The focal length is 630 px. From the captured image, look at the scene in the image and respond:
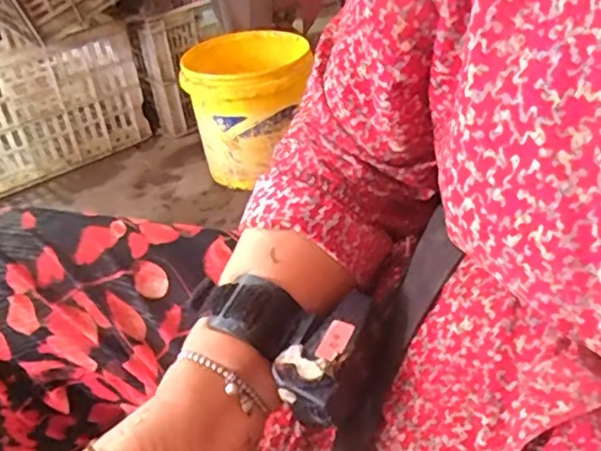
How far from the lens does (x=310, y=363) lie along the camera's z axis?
303mm

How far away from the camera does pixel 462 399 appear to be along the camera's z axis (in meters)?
0.288

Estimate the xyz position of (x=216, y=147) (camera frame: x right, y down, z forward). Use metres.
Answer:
(-0.177, -0.165, 1.329)

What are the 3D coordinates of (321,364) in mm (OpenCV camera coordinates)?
(10, 66, 302)

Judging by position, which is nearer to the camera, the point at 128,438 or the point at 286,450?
the point at 128,438

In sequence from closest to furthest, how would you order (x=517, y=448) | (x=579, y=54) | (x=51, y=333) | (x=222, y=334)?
(x=579, y=54) < (x=517, y=448) < (x=222, y=334) < (x=51, y=333)

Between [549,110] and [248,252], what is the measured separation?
188 millimetres

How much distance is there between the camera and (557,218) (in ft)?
0.717

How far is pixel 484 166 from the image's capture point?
9.32 inches

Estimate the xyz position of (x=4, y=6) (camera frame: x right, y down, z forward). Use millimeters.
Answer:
(-592, -439, 1264)

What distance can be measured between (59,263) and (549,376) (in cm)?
33.6

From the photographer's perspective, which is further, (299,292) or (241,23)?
(241,23)

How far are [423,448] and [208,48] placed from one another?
3.957 feet

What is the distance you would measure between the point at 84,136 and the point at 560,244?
4.989 ft

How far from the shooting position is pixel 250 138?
1.284m

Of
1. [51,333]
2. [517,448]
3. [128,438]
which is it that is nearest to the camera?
[517,448]

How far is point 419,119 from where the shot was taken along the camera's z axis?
0.318 meters

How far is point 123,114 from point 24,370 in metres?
1.214

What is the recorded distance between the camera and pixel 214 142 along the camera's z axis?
4.345ft

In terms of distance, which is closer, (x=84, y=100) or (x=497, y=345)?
(x=497, y=345)

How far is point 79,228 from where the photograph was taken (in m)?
0.472

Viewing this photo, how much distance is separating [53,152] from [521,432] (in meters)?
1.508

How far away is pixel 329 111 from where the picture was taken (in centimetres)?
35.7
